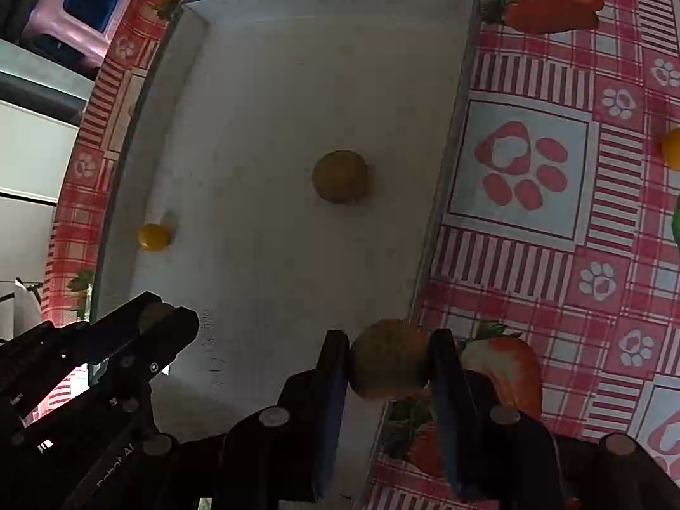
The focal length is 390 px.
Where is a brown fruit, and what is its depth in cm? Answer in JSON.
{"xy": [340, 179], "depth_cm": 17.8}
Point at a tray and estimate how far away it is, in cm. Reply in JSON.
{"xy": [263, 79], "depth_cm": 22.1}
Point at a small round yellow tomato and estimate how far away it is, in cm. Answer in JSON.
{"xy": [679, 148], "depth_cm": 14.3}
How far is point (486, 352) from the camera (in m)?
0.177
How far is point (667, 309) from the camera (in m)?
0.153
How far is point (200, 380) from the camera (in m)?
0.216
